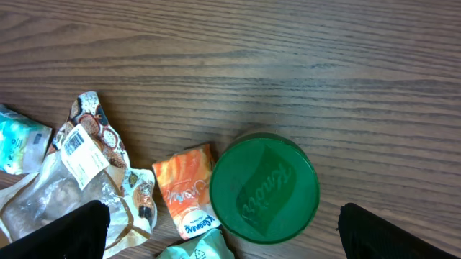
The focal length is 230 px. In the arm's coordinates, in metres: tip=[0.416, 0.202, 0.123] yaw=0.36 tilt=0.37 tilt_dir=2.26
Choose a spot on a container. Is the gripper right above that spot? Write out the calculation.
Container: at (264, 188)
Spot straight below the gripper: (237, 181)
Error right in the image ≈ 0.015 m
Error up in the image ≈ -0.003 m
Image right, in the arm's axes = (cos(yaw), sin(yaw)) = (cos(0.36), sin(0.36)) = (0.936, 0.352)
Image up, in the arm's axes = (-sin(yaw), cos(yaw)) = (-0.352, 0.936)
Move = error right × image right + error up × image up = 0.015 × (0.936, 0.352) + (-0.003) × (-0.352, 0.936) = (0.015, 0.002) m
Target = tip + move = (0.416, 0.202) + (0.015, 0.002) = (0.431, 0.204) m
Distance to move = √(0.015² + 0.002²) = 0.015 m
Lined up (within 0.02 m)? 0.015 < 0.02, so yes
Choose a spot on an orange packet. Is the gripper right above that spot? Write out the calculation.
Orange packet: at (186, 188)
Spot straight below the gripper: (237, 181)
Error right in the image ≈ -0.049 m
Error up in the image ≈ -0.025 m
Image right, in the arm's axes = (cos(yaw), sin(yaw)) = (cos(0.36), sin(0.36)) = (0.936, 0.352)
Image up, in the arm's axes = (-sin(yaw), cos(yaw)) = (-0.352, 0.936)
Move = error right × image right + error up × image up = -0.049 × (0.936, 0.352) + (-0.025) × (-0.352, 0.936) = (-0.037, -0.041) m
Target = tip + move = (0.416, 0.202) + (-0.037, -0.041) = (0.379, 0.161) m
Distance to move = √((-0.037)² + (-0.041)²) = 0.055 m
Lined up (within 0.02 m)? 0.055 ≥ 0.02, so no
